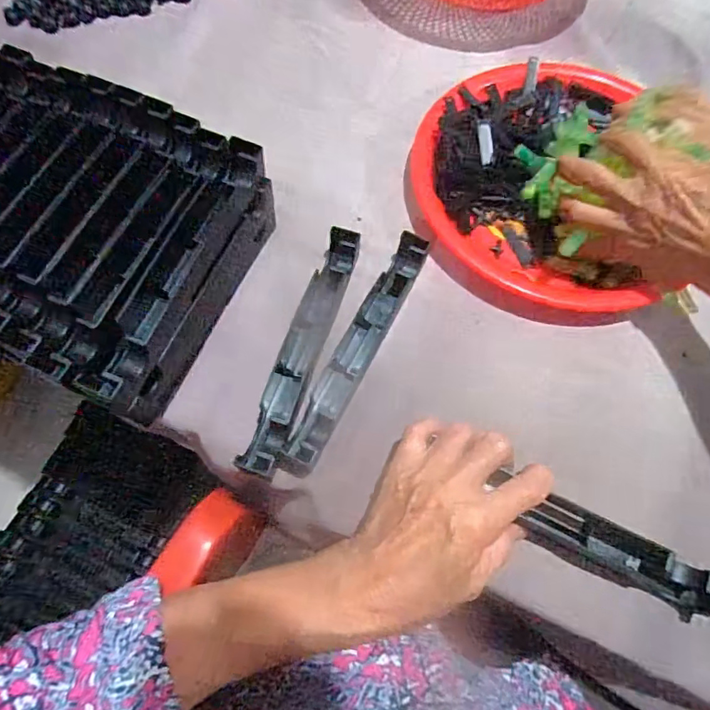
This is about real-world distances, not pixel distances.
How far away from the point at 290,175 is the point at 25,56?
210 millimetres

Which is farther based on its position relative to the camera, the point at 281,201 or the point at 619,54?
the point at 619,54

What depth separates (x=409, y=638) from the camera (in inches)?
13.61

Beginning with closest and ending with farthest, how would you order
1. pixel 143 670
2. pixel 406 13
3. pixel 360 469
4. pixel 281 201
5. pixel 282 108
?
pixel 143 670 → pixel 360 469 → pixel 281 201 → pixel 282 108 → pixel 406 13

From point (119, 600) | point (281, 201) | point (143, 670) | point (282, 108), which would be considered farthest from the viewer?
point (282, 108)

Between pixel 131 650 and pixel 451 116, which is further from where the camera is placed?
pixel 451 116

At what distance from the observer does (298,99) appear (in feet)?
1.569

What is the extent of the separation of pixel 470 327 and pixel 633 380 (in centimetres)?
13.1

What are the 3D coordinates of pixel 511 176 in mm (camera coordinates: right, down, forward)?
(136, -155, 427)

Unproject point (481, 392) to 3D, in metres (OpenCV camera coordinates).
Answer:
(0.101, 0.030, 0.396)

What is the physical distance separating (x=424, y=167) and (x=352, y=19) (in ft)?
0.773

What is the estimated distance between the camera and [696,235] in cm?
32.4

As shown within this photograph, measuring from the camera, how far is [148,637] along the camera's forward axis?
264 mm

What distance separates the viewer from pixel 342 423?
36.5 centimetres

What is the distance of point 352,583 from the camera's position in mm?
275

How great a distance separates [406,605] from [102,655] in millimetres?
163

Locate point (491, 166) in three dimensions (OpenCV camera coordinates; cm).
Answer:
(11.9, -16.4, 42.7)

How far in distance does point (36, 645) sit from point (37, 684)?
0.022 metres

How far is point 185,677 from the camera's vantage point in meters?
0.263

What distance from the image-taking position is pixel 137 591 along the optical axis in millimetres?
295

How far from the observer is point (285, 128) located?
1.508ft

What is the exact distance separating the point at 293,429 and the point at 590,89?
1.391 feet

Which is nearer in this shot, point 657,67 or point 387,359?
point 387,359
